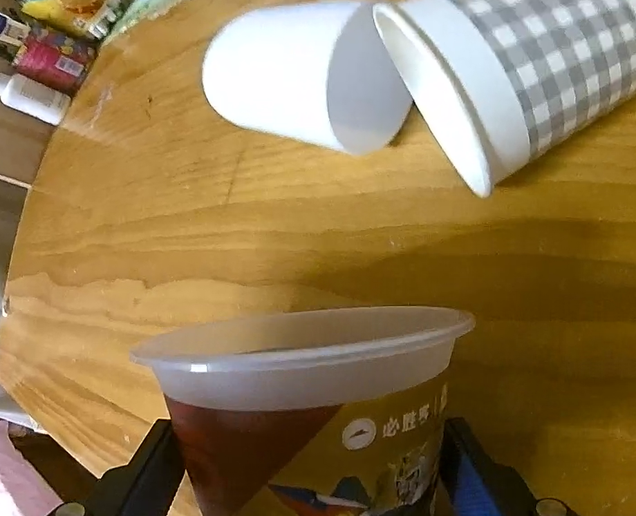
Query: Give me the depth of point (256,464). Measure in mm. No need to be exact. Leave out the unit.
Result: 77
Query: If you stretched a string from the wooden table at pixel (616,322) straight to the printed plastic cup at pixel (325,488), how long would it be? Measure in mm. No need to be exact. Leave out the unit.
Result: 106
Query: From the camera's point of view, is point (177,106) more than 100 mm away? True or false?
Result: true
Query: I'd like the distance from the camera to the printed plastic cup at pixel (325,488). Measure in mm. No need to be exact. Leave out the unit.
Result: 76
Query: I want to know how far the wooden table at pixel (616,322) is from the camera. Measure in mm. No need to be exact. Leave out the unit.
Result: 114
Query: Distance of point (257,62) from camera < 74 mm? True or false?
Result: false
Query: How far would I have to move to get from point (257,62) to point (518,307) in a straight line? Measure in mm. No need to be exact. Leave out the unit.
Result: 134
Query: Depth to point (195,126), please. Measure in mm. No need to be exact. Leave out the unit.
Result: 263
